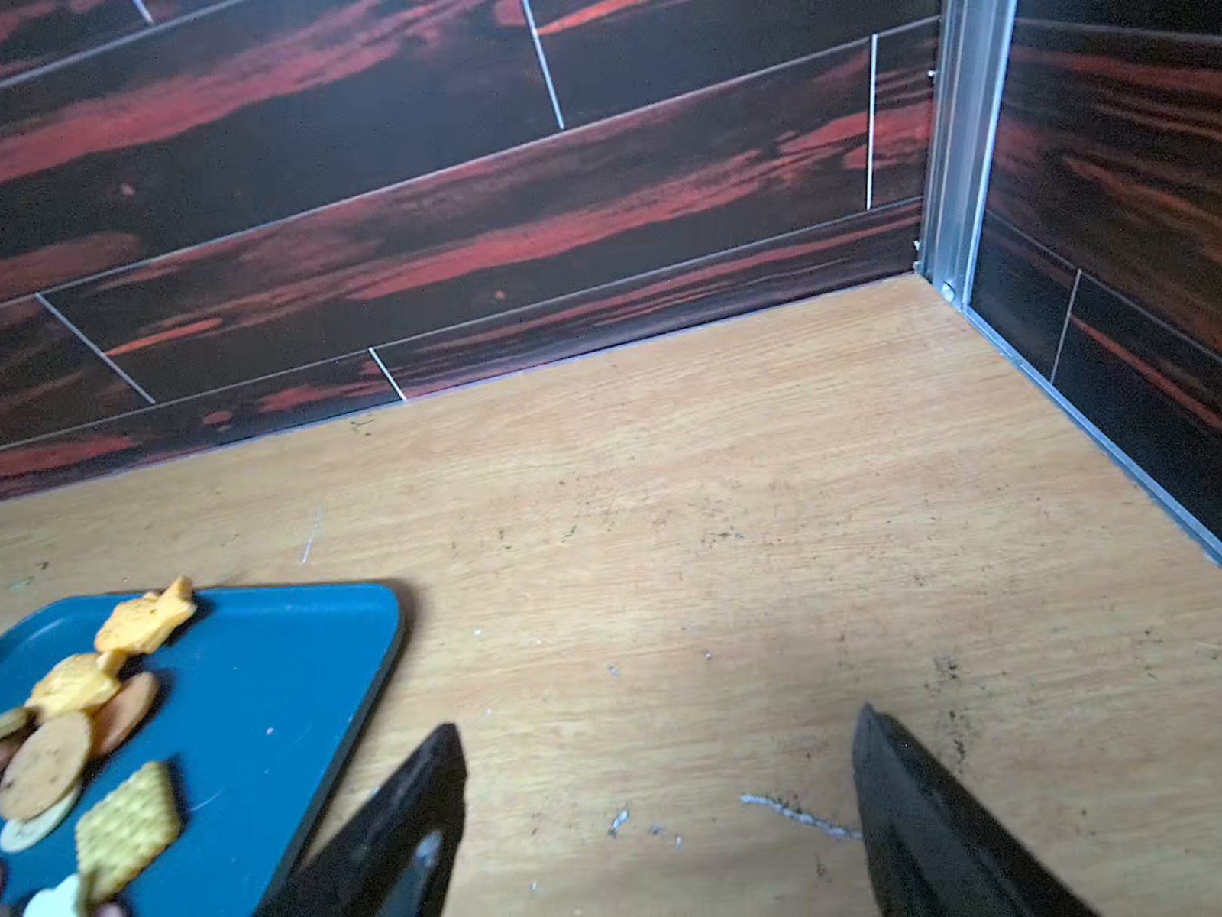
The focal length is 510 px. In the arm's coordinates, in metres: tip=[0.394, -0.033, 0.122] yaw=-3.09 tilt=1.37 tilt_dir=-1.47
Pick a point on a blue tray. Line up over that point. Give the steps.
Blue tray: at (269, 673)
Where the gripper would land: (733, 913)
Error right in the picture ~ -0.238 m
Error up in the picture ~ 0.101 m
Picture right, in the arm's axes = (cos(yaw), sin(yaw)) = (cos(-3.09), sin(-3.09)) = (-0.999, -0.052)
Picture up, in the arm's axes = (-sin(yaw), cos(yaw)) = (0.052, -0.999)
Move = error right * picture right + error up * picture up = -0.238 * (-0.999, -0.052) + 0.101 * (0.052, -0.999) = (0.243, -0.089) m
New position = tip + move = (0.394, -0.033) + (0.243, -0.089) = (0.637, -0.122) m
Length of the move = sqrt(0.243**2 + (-0.089)**2) = 0.259 m
Already lined up (within 0.02 m)? 0.259 >= 0.02, so no
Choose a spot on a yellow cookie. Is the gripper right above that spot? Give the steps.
Yellow cookie: at (142, 622)
Where the gripper would land: (733, 913)
Error right in the picture ~ -0.330 m
Error up in the picture ~ 0.131 m
Picture right, in the arm's axes = (cos(yaw), sin(yaw)) = (cos(-3.09), sin(-3.09)) = (-0.999, -0.052)
Picture up, in the arm's axes = (-sin(yaw), cos(yaw)) = (0.052, -0.999)
Move = error right * picture right + error up * picture up = -0.330 * (-0.999, -0.052) + 0.131 * (0.052, -0.999) = (0.336, -0.114) m
New position = tip + move = (0.394, -0.033) + (0.336, -0.114) = (0.730, -0.147) m
Length of the move = sqrt(0.336**2 + (-0.114)**2) = 0.355 m
Lined up (within 0.02 m)? 0.355 >= 0.02, so no
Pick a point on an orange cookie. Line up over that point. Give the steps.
Orange cookie: at (127, 708)
Where the gripper would land: (733, 913)
Error right in the picture ~ -0.307 m
Error up in the picture ~ 0.086 m
Picture right, in the arm's axes = (cos(yaw), sin(yaw)) = (cos(-3.09), sin(-3.09)) = (-0.999, -0.052)
Picture up, in the arm's axes = (-sin(yaw), cos(yaw)) = (0.052, -0.999)
Move = error right * picture right + error up * picture up = -0.307 * (-0.999, -0.052) + 0.086 * (0.052, -0.999) = (0.311, -0.070) m
New position = tip + move = (0.394, -0.033) + (0.311, -0.070) = (0.705, -0.103) m
Length of the move = sqrt(0.311**2 + (-0.070)**2) = 0.319 m
Already lined up (within 0.02 m)? 0.319 >= 0.02, so no
